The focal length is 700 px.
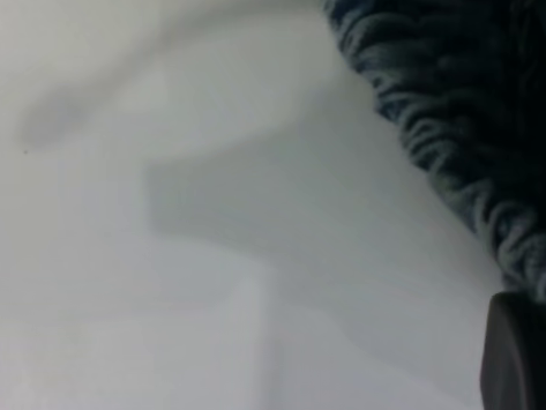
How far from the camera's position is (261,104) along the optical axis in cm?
15.6

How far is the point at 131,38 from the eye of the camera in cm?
15.4

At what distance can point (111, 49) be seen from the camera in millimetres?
155

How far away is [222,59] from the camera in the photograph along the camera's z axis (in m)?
0.15

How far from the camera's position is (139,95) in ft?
0.52

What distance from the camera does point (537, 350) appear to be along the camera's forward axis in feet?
0.34

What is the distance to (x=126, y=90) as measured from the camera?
0.16 meters

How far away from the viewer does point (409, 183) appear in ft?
0.52

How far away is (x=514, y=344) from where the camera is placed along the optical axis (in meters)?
0.11
